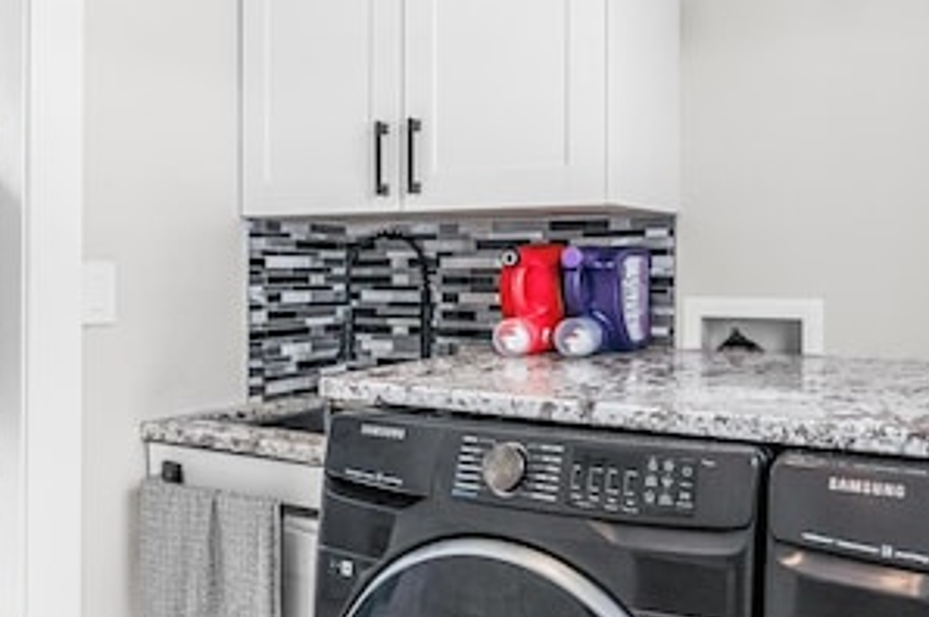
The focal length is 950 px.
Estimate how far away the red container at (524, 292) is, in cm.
194.8
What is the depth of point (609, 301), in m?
1.957
